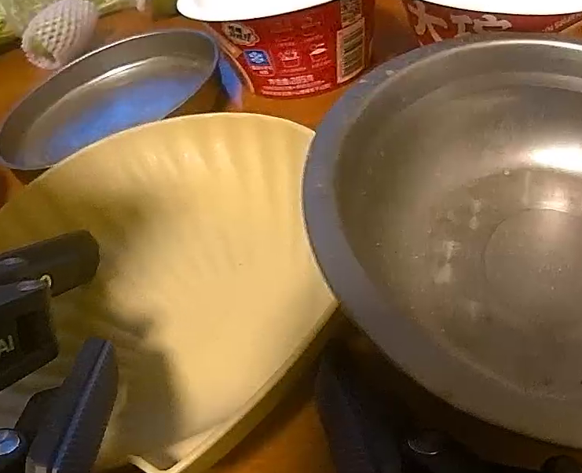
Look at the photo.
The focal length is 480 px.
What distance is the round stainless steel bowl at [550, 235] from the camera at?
14.5 cm
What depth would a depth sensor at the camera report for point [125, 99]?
26.4 cm
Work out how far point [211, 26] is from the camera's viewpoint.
20.5 cm
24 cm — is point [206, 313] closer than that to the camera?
yes
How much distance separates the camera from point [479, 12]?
15.3 cm
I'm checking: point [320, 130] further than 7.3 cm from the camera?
yes
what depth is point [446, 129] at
15.7 cm
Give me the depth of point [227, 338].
14.1 cm
